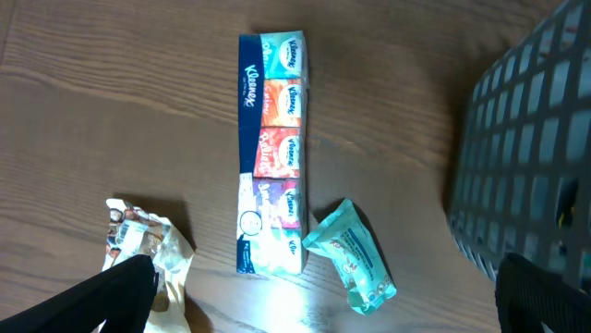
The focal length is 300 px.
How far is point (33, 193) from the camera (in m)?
0.410
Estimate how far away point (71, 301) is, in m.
0.065
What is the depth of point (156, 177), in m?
0.398
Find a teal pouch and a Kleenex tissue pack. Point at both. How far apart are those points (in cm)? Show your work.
Teal pouch: pixel (339, 240), depth ≈ 32.8 cm
Kleenex tissue pack: pixel (273, 59), depth ≈ 32.8 cm
Gap across the image ≈ 21.1 cm
Depth gap = 32.8 − 32.8 = 0.0 cm
Straight-line distance = √(gap across the image² + depth gap²) = √(21.1² + 0.0²) = 21.1 cm
